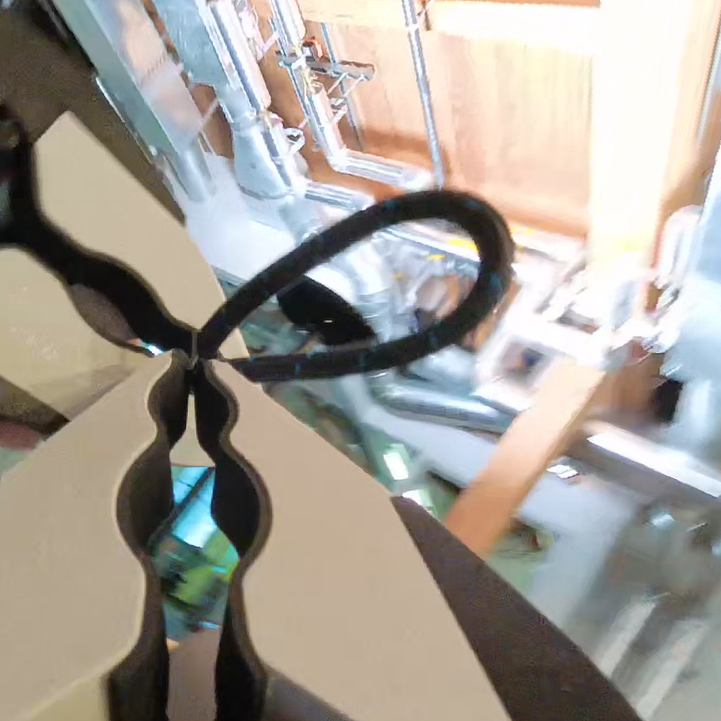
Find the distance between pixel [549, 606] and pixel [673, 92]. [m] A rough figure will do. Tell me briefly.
Pixel [673, 92] lies at a distance from pixel [549, 606] of about 2.69 m.
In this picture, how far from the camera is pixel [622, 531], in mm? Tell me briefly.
Seen from the camera, pixel [622, 531] lies at a depth of 4447 mm.
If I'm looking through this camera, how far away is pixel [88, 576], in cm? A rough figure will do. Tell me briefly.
The estimated depth of pixel [88, 576] from the camera is 7 cm.
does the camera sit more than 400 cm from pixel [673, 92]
No
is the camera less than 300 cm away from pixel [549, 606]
No
